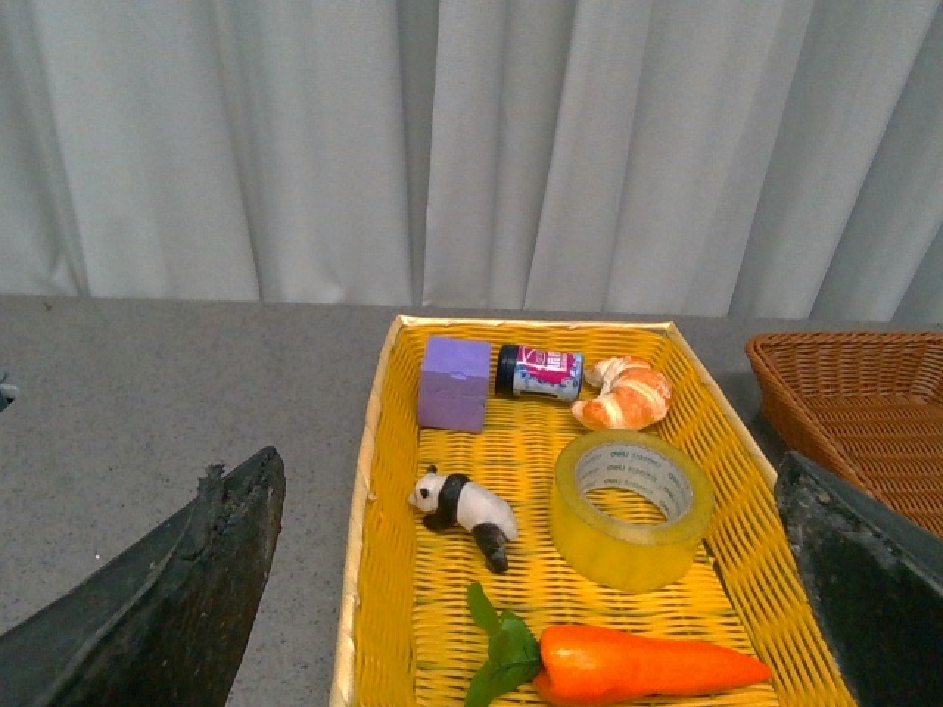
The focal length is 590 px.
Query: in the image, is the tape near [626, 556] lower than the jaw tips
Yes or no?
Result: Yes.
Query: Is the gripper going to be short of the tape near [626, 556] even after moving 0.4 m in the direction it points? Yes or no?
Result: No.
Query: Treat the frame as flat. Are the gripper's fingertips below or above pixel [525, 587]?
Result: Above.
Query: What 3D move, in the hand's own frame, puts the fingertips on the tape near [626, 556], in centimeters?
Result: 9.1 to the right; 22.9 down; 18.5 forward
